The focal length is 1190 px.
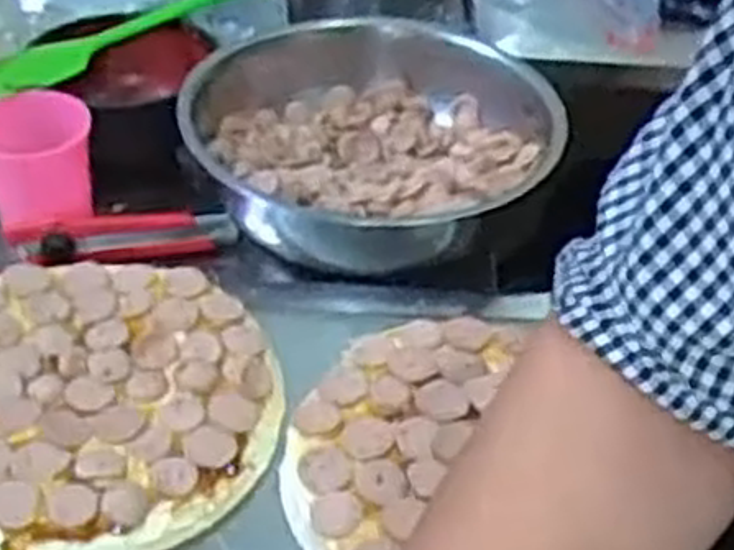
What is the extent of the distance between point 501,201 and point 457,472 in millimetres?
421

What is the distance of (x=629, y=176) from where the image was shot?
36.3 centimetres

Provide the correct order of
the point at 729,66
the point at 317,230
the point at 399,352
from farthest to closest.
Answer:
the point at 317,230 → the point at 399,352 → the point at 729,66

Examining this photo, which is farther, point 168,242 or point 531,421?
point 168,242

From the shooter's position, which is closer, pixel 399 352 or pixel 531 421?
pixel 531 421

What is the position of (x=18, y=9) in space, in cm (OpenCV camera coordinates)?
(-28.0, -21.4, 97.1)

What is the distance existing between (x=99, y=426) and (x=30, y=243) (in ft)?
0.837

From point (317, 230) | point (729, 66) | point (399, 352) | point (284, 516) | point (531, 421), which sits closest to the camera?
point (729, 66)

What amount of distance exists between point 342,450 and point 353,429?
0.048ft

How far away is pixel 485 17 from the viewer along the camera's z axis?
43.51 inches

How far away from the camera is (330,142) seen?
910 mm

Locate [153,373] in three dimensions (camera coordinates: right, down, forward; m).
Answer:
(-0.114, 0.053, 0.634)

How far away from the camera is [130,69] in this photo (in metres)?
0.953

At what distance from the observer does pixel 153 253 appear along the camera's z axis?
2.720 ft

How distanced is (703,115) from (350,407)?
33.9 cm

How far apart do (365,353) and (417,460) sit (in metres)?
0.081

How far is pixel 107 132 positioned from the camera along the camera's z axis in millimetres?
866

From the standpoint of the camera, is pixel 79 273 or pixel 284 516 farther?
pixel 79 273

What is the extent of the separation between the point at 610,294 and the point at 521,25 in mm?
771

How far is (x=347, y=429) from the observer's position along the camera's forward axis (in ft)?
2.001

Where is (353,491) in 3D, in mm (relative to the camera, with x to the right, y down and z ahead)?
(-6, 107, 583)

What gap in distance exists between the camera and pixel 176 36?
937 millimetres

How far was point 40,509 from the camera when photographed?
0.561 m
